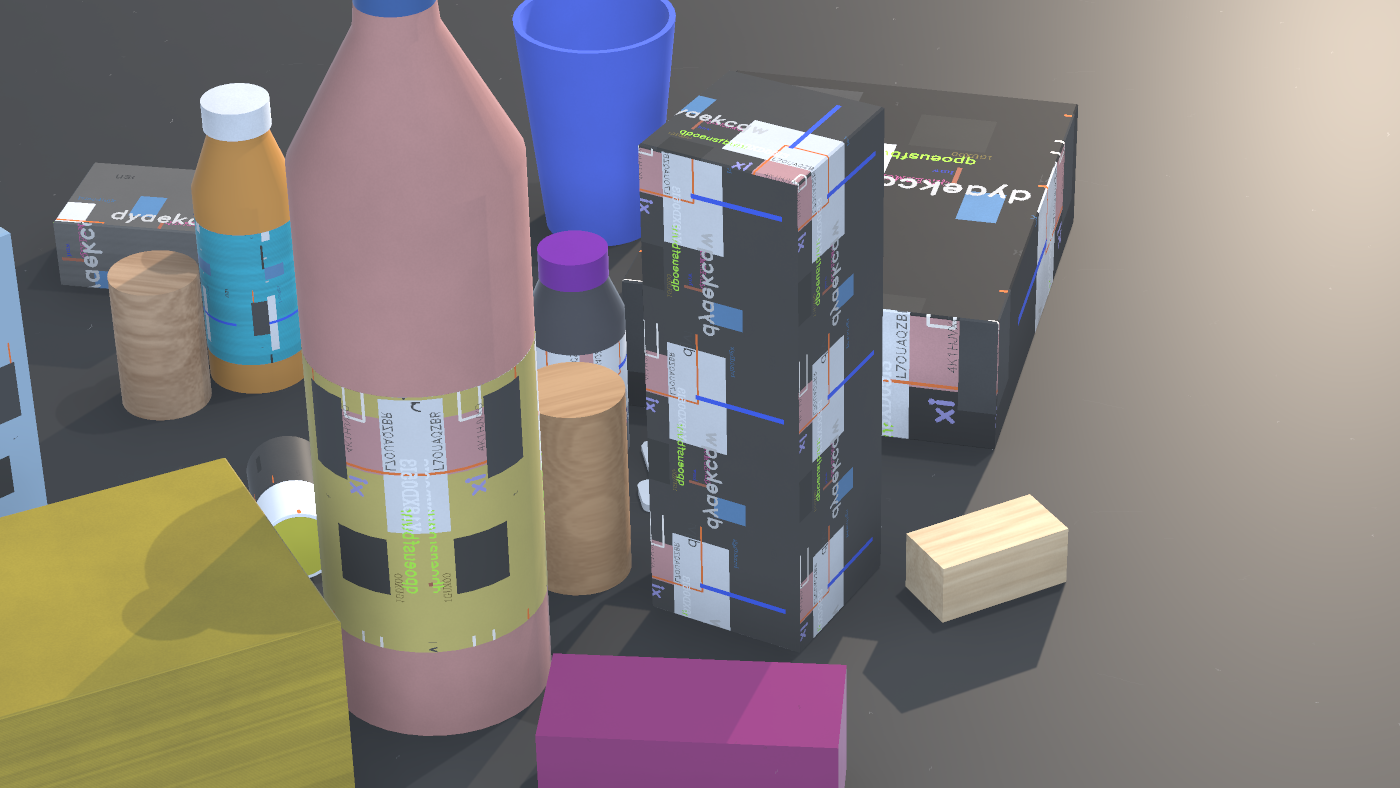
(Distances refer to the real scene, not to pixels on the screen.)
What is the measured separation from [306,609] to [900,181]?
0.436 m

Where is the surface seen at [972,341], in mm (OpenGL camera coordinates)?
(116, 22, -1559)

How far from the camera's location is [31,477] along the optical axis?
1.434m

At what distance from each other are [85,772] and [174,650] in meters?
0.054

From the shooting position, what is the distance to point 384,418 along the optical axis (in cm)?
134.3

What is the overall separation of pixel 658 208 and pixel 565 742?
0.207 m

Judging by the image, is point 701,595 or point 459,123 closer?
point 459,123

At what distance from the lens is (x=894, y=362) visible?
1574 millimetres

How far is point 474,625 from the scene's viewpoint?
1.395 meters

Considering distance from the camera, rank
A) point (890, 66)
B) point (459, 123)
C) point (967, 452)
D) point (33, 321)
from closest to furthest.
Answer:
point (459, 123) < point (967, 452) < point (33, 321) < point (890, 66)

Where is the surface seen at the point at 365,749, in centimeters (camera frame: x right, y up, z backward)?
(-13.0, -13.8, -141.2)

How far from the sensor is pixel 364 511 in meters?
1.370

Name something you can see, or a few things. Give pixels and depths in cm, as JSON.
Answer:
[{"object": "cylinder", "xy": [584, 477], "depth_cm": 146.8}]

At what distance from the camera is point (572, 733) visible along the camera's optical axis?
4.388 feet

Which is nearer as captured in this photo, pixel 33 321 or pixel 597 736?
pixel 597 736

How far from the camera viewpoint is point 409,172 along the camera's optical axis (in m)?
1.295

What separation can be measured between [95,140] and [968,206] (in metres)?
0.477

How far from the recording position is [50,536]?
138.1cm
